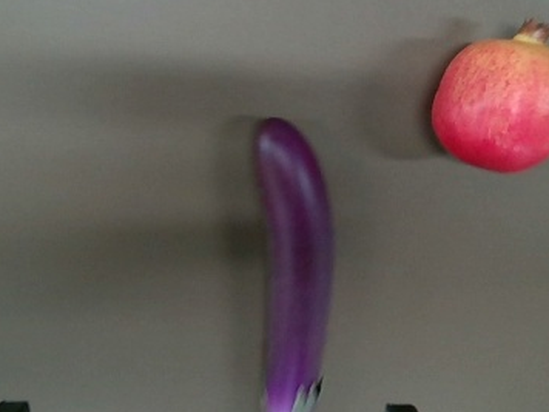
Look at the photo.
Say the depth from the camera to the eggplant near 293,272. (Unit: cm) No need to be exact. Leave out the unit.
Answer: 37
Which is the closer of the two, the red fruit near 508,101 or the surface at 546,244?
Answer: red fruit near 508,101
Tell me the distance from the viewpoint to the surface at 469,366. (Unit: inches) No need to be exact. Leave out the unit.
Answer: 18
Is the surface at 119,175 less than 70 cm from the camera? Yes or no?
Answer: Yes.
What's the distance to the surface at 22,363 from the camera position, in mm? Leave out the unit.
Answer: 383
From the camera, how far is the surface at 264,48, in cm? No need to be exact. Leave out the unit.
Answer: 34
